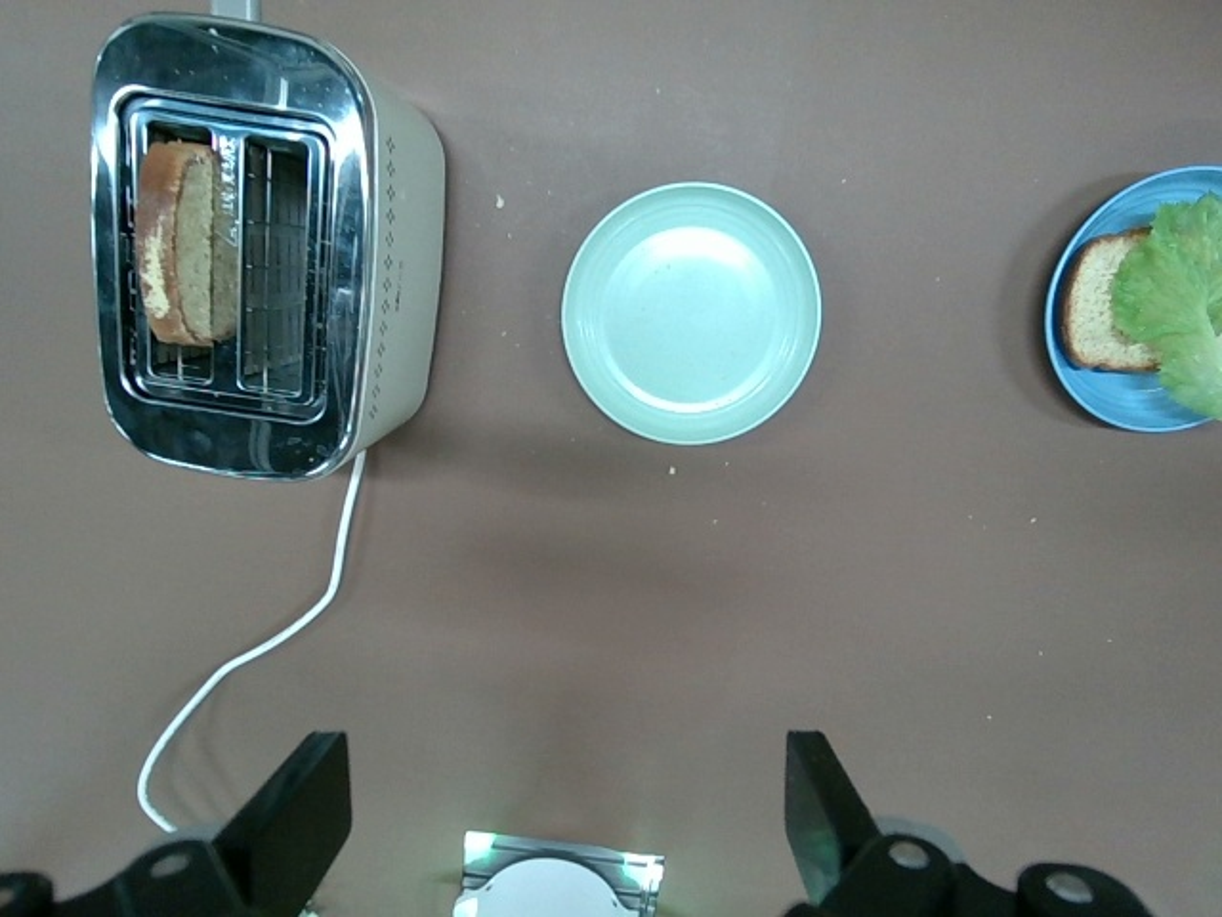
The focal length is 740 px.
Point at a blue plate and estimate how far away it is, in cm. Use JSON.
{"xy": [690, 316], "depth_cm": 58.6}
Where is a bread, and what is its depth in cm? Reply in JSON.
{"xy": [1093, 342], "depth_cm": 57.1}
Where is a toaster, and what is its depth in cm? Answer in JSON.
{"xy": [329, 195], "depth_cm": 39.9}
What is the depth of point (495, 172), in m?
0.57
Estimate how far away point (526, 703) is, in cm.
68.5
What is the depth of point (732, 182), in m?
0.57
